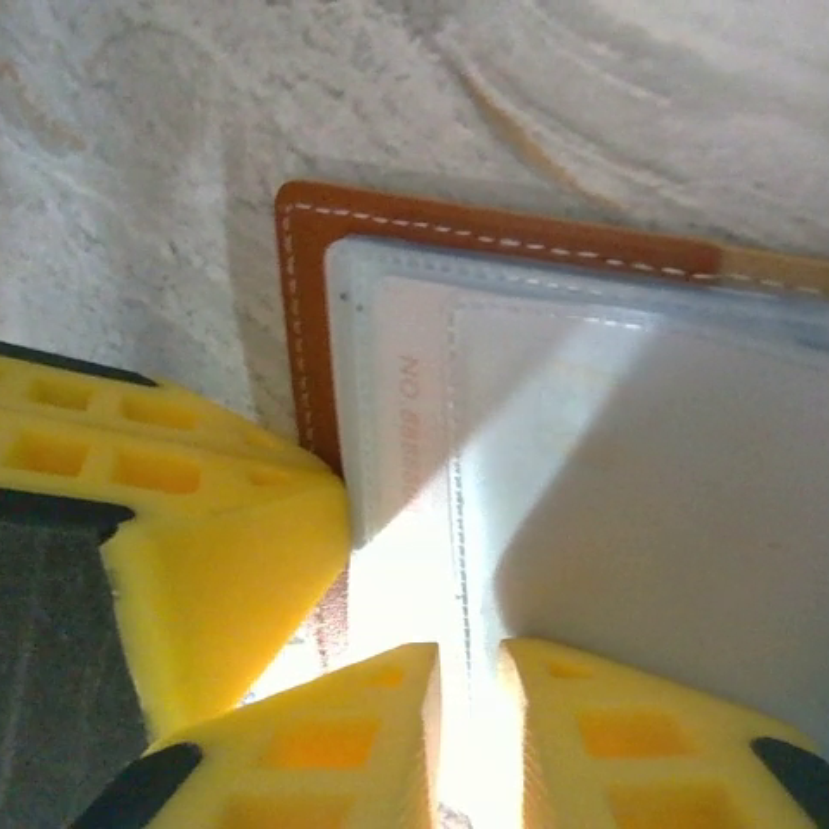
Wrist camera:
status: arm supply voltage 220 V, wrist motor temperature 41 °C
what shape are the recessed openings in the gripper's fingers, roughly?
they're roughly rectangular with rounded corners.
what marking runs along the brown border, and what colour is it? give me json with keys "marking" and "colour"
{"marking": "dashed line of stitching", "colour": "white"}
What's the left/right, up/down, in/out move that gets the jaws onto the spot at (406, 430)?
0.4 inches to the left / 1.2 inches up / 0.5 inches forward.
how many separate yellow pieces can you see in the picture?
there are three yellow pieces in view.
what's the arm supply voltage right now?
220 V
